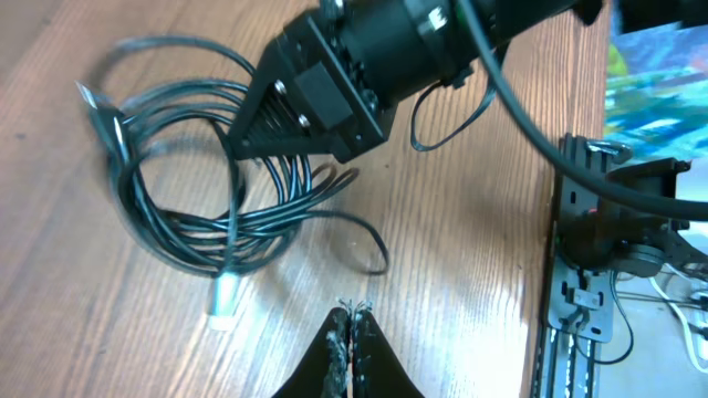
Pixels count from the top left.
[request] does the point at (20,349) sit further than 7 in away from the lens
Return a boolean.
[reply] true
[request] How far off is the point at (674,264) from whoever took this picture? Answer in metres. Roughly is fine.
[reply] 0.28 m
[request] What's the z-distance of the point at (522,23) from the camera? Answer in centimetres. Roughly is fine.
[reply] 15 cm
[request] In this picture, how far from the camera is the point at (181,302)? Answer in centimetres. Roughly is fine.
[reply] 40 cm
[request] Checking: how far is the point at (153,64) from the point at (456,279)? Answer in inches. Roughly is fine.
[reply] 19 in
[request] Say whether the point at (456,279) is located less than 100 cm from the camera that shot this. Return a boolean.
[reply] true
